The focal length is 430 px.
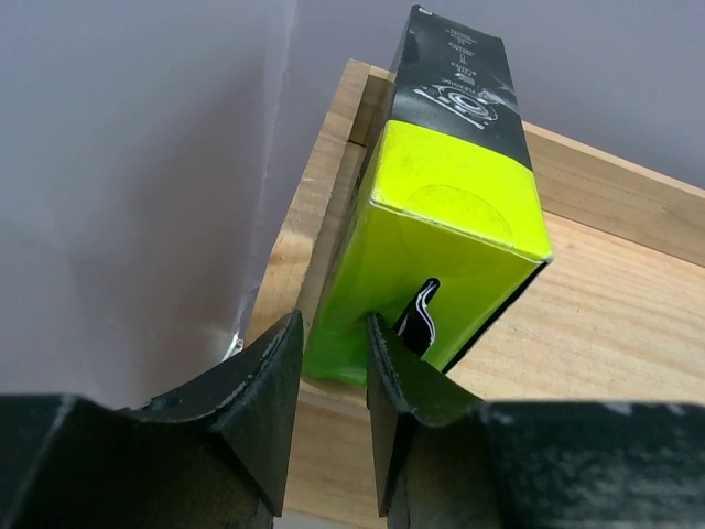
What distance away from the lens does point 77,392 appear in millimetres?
227

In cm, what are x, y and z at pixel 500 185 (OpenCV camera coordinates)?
(4.6, -2.6, 13.2)

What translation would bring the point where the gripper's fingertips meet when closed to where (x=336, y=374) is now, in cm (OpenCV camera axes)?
(-0.1, 2.5, 2.6)

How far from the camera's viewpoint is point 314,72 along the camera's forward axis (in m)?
0.334

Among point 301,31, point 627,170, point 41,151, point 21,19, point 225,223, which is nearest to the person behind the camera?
point 21,19

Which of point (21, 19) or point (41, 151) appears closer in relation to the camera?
point (21, 19)

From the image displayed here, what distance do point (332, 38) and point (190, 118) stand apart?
0.144 m

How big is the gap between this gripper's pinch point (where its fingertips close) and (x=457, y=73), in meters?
0.116

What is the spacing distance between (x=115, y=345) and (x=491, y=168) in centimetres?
22.6

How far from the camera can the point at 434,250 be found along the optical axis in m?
0.120

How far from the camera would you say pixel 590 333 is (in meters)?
0.256

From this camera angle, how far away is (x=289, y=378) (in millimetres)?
113

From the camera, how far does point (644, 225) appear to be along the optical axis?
1.044 ft

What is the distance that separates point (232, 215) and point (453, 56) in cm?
23.6

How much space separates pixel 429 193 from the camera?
12.0cm

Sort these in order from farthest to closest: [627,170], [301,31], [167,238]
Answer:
[301,31] > [627,170] > [167,238]

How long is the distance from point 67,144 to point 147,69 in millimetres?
48

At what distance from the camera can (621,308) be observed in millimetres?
279

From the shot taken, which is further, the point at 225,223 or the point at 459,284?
the point at 225,223

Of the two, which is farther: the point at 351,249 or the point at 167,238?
the point at 167,238

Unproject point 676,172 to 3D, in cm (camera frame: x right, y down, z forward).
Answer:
(25.6, -7.6, 33.5)

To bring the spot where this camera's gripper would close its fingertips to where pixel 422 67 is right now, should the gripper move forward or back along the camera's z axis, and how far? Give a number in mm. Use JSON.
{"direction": "forward", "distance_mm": 26}

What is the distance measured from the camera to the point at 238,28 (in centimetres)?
23.7

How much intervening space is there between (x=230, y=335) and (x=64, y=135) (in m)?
0.462

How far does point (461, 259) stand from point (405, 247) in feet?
0.051

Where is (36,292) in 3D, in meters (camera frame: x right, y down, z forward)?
(-0.121, 0.009, 0.165)

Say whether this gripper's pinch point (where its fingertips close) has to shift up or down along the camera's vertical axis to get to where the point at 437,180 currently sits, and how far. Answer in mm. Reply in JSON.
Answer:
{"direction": "up", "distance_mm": 43}
